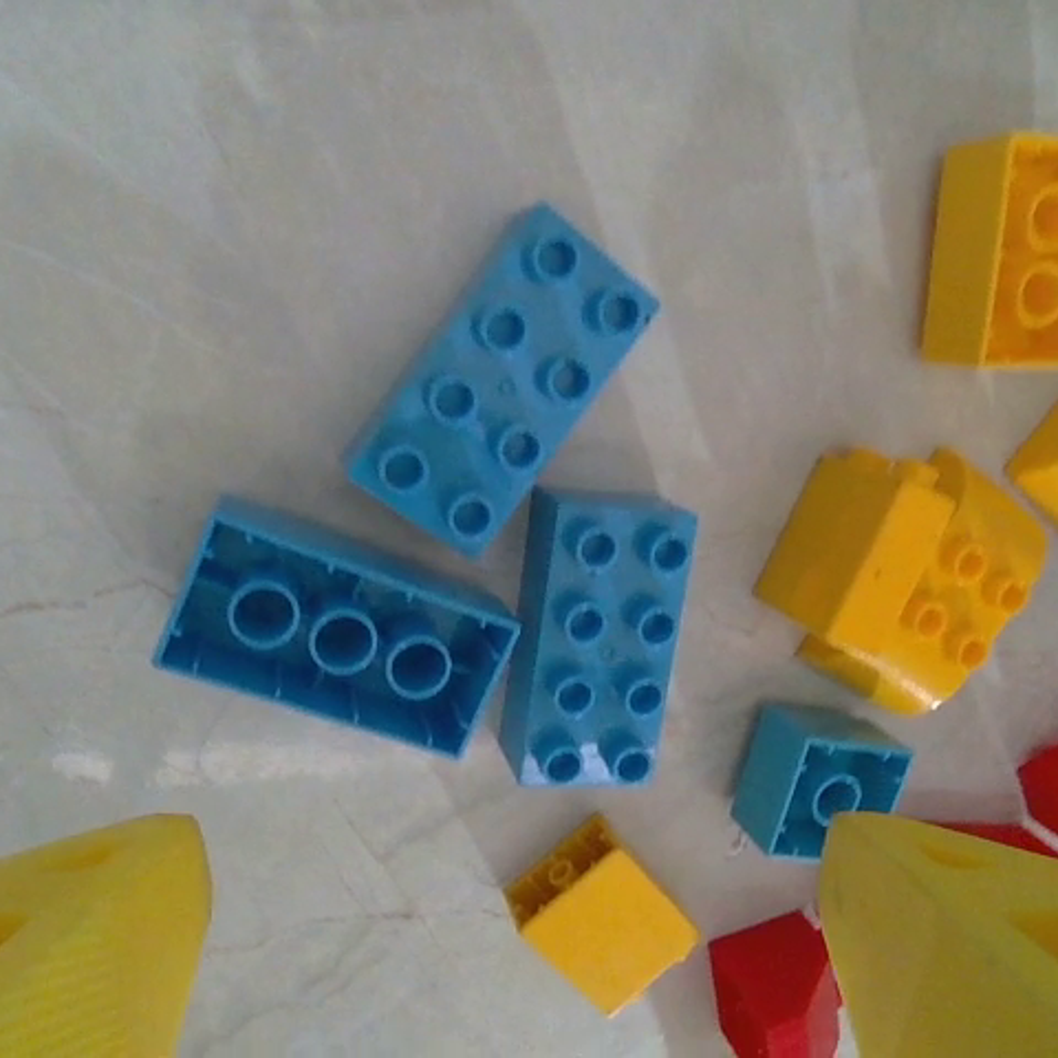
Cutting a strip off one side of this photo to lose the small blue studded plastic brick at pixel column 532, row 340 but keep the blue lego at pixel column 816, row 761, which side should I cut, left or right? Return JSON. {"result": "left"}
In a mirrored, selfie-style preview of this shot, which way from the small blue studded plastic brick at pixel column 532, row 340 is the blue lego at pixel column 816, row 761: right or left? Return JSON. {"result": "left"}
